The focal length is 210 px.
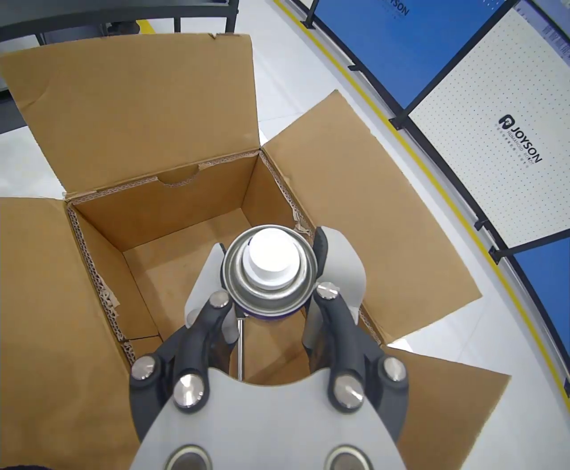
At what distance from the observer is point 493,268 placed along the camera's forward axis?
5.285 feet

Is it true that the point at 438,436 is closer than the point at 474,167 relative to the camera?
Yes

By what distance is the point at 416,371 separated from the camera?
0.195 meters

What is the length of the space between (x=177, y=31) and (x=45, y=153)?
34.60 inches

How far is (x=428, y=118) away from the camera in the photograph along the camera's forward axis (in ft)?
5.406

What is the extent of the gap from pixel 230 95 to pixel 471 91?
2.021 meters

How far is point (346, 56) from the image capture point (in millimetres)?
1968

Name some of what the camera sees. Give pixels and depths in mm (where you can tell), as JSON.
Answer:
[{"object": "spray can", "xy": [271, 262], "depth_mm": 82}, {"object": "box", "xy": [134, 111], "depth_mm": 194}, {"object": "thin pen", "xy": [241, 342]}]

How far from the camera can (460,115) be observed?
1.493 meters

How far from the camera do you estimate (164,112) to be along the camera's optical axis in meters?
0.208

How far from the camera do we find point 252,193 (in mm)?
350

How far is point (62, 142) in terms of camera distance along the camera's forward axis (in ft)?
0.577

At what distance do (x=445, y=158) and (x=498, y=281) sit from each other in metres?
1.049

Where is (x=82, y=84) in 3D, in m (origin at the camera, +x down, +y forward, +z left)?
(-0.127, 0.166, 0.162)

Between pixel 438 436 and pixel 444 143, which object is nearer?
pixel 438 436

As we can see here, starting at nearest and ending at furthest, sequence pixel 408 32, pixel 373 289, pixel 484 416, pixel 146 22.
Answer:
pixel 484 416
pixel 373 289
pixel 146 22
pixel 408 32

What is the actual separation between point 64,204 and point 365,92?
7.665 feet

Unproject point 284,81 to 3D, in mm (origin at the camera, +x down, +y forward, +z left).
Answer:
(-1175, 1584, -49)
